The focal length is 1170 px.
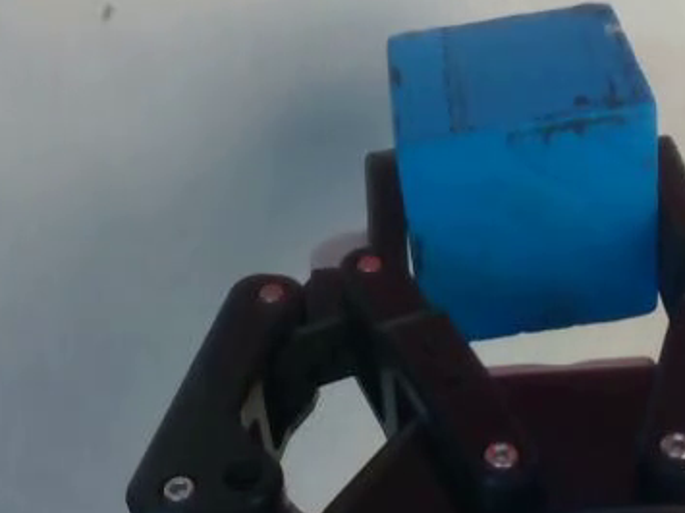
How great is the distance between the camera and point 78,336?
371 mm

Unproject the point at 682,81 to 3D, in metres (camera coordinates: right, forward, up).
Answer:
(0.098, 0.344, 0.050)

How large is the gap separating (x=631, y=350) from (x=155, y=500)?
26.5 centimetres

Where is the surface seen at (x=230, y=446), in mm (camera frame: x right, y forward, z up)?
(-15, 156, -25)

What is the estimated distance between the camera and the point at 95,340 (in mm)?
372

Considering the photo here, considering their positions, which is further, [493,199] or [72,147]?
[72,147]

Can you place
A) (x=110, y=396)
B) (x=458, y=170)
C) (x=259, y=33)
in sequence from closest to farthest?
(x=458, y=170) < (x=259, y=33) < (x=110, y=396)

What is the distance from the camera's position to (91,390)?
38.0cm

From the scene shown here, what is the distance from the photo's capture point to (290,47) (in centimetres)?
33.4

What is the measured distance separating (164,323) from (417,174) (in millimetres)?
192

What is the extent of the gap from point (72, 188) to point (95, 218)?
1.1 centimetres

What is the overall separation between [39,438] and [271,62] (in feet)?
0.489

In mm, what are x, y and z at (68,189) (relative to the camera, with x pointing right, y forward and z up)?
(-80, 349, 19)

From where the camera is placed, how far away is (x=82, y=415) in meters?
0.384

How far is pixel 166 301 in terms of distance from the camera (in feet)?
1.206

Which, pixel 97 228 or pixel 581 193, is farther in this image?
pixel 97 228

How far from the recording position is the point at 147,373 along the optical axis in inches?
14.90

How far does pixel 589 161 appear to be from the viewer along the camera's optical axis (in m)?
0.192

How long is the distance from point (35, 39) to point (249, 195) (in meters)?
0.073

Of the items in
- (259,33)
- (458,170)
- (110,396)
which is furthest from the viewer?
(110,396)

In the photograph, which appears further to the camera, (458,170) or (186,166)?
(186,166)

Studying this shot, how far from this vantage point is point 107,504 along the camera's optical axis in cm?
40.1

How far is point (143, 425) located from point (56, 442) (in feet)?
0.097
